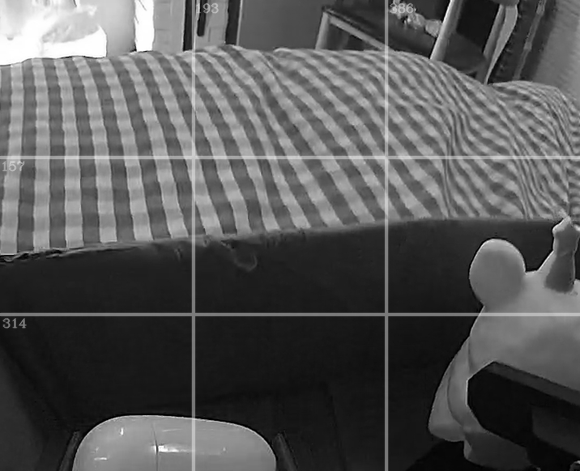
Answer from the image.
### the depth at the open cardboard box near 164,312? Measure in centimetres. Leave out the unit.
13.3

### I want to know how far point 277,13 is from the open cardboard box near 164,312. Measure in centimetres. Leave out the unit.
178.6

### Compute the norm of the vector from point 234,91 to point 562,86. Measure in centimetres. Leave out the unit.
250.8

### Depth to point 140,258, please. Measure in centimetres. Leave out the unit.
11.5

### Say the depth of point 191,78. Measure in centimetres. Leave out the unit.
37.8

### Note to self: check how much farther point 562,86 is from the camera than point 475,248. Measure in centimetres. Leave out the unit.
210.7

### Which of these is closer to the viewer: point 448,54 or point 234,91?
point 234,91

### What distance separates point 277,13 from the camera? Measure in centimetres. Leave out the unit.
171.0

